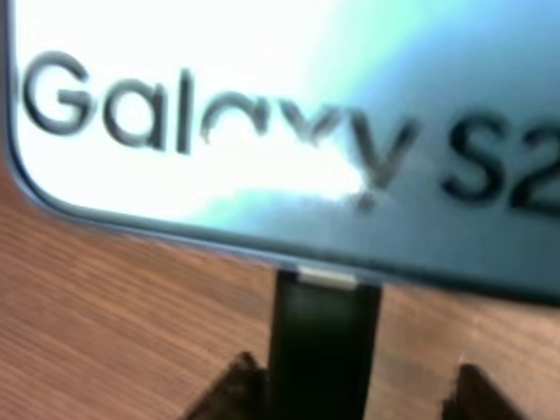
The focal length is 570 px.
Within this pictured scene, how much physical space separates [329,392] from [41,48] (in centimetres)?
5.0

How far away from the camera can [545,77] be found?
0.150 ft

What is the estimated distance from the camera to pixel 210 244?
0.199ft

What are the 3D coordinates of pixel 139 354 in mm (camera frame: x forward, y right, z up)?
(245, -56, -58)

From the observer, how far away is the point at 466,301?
208mm

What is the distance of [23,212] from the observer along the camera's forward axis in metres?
0.274

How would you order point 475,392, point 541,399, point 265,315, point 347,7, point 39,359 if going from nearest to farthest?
1. point 347,7
2. point 475,392
3. point 541,399
4. point 265,315
5. point 39,359

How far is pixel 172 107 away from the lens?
2.22 inches

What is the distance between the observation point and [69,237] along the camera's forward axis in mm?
265

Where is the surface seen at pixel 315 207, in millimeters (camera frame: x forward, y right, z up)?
(55, 4, 0)

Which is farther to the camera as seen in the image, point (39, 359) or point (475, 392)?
point (39, 359)

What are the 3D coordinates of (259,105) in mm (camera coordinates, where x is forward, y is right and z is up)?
(54, -2, 10)

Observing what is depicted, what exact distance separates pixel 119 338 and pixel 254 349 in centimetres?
5.8

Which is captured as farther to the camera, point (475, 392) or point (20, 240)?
point (20, 240)

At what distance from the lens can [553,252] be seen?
0.050 metres

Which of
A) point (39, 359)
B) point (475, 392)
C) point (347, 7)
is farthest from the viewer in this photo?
point (39, 359)

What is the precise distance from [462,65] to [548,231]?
0.057 feet

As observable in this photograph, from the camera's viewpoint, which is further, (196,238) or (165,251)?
(165,251)

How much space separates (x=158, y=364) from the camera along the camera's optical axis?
24.2 centimetres

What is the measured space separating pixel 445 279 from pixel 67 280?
0.234 m

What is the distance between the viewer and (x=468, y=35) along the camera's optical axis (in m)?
0.047

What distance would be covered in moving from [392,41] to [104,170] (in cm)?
3.2

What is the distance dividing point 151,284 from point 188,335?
0.089ft
